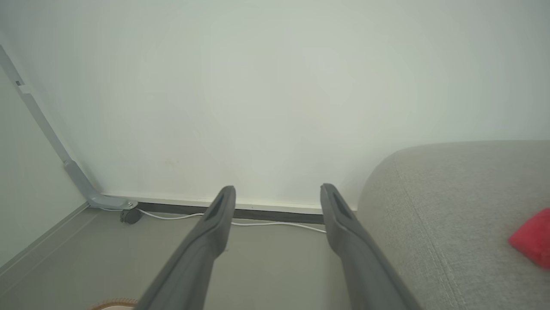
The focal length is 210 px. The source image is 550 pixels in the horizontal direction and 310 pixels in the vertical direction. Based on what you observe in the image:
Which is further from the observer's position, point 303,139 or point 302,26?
point 303,139

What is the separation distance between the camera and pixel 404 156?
351 mm

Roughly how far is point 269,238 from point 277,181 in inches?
7.42

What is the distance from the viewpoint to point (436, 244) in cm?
19.7

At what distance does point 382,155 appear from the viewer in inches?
21.21

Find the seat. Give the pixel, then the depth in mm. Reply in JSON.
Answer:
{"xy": [451, 215], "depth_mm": 211}

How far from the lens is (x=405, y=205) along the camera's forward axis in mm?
261

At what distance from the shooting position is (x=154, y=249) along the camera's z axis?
67.8 cm

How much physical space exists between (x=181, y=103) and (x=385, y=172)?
0.521 metres

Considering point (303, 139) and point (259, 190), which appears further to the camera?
point (259, 190)

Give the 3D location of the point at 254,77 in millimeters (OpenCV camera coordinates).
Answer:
(-45, -217, 496)

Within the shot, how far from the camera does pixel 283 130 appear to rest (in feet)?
1.825

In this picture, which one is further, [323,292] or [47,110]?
[47,110]

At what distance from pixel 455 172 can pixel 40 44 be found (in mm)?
986

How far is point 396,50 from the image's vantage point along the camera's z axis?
0.410 m

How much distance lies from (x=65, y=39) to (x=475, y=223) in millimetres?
902

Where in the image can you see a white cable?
(287, 224)

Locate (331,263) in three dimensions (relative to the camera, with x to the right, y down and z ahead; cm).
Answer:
(16.0, 25.6, 57.7)

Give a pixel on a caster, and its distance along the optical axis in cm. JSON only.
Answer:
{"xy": [129, 213], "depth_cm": 78.5}

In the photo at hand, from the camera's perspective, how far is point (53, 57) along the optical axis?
0.557 m
